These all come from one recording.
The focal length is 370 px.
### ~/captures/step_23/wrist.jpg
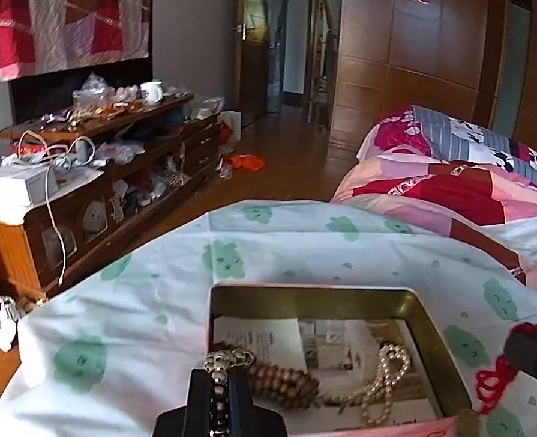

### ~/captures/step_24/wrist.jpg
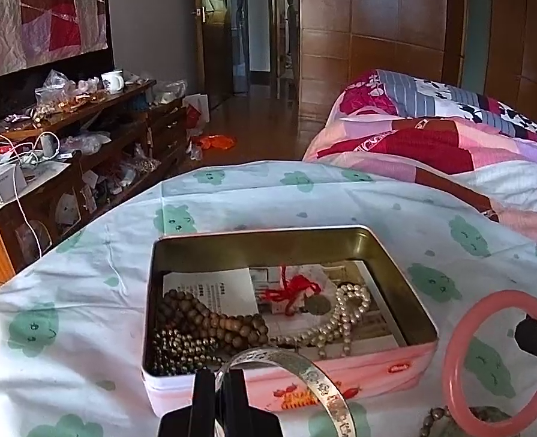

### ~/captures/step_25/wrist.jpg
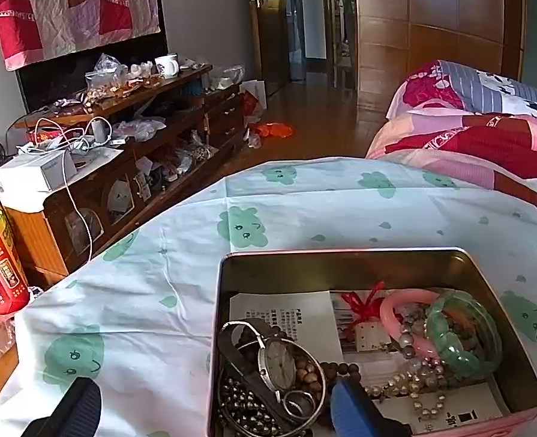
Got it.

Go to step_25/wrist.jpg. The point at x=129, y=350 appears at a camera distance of 23 cm.
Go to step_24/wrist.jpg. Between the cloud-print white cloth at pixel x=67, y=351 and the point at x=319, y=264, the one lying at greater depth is the point at x=319, y=264.
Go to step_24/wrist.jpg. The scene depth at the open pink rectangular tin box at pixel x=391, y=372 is 22 cm.
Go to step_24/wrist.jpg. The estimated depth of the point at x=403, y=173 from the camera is 66 cm.
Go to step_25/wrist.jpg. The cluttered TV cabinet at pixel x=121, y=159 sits 120 cm from the camera.
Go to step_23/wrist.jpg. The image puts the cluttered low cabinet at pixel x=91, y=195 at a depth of 120 cm.
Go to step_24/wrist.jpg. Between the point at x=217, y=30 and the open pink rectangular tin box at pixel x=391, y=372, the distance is 369 cm.
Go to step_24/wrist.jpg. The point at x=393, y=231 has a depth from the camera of 42 cm.
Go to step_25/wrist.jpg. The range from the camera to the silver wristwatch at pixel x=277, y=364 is 19 cm.
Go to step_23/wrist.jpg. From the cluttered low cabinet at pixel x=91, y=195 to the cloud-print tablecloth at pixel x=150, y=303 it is 102 cm.
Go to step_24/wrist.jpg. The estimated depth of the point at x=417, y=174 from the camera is 66 cm.
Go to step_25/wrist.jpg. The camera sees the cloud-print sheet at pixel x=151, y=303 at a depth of 27 cm.
